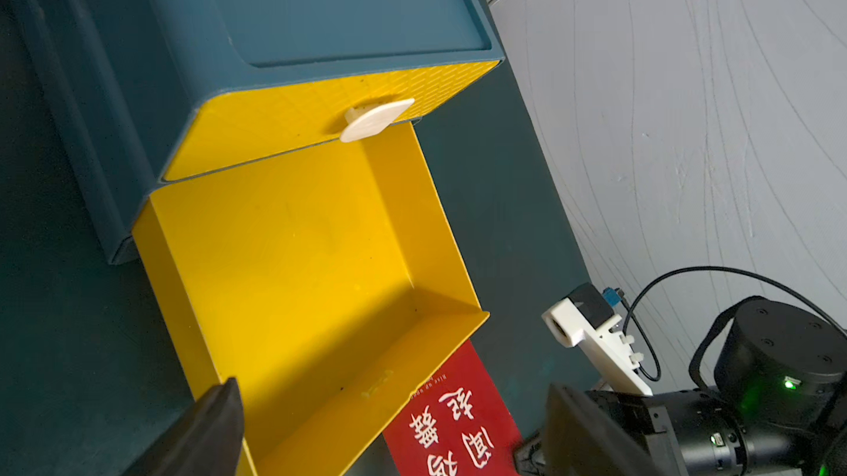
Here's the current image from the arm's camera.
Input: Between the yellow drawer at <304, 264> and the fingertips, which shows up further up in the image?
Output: The yellow drawer at <304, 264> is further up in the image.
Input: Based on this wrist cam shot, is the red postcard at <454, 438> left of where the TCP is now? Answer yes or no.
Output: No.
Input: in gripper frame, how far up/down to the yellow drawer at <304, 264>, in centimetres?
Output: Move 8.1 cm down.
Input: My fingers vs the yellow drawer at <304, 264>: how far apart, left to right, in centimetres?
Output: Something like 6.3 cm to the left.
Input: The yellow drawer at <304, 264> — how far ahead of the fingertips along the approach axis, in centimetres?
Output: 16.0 cm in the pointing direction.
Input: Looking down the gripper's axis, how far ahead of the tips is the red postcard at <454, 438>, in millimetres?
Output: 127 mm from the fingertips.
